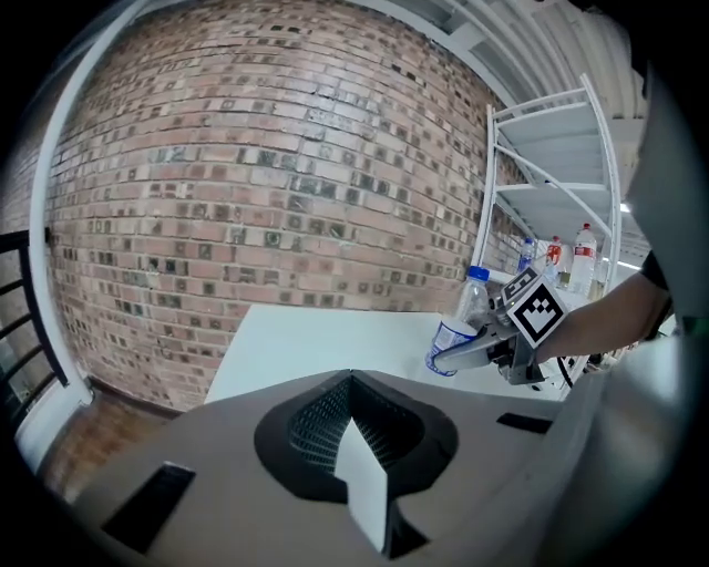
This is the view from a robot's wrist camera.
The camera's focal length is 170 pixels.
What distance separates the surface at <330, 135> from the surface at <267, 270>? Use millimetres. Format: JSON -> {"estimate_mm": 476}
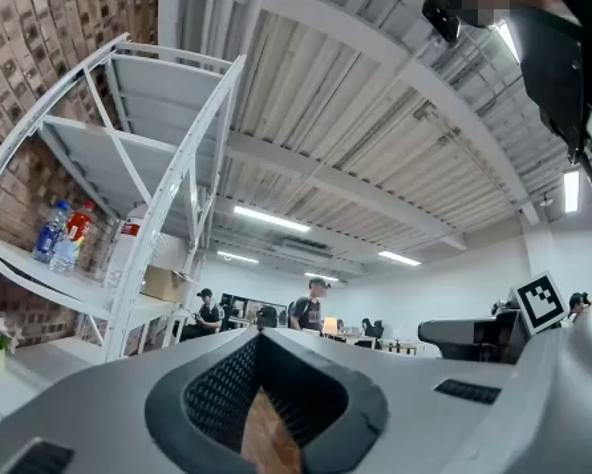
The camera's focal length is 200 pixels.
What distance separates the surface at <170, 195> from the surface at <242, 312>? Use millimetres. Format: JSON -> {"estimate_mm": 4827}
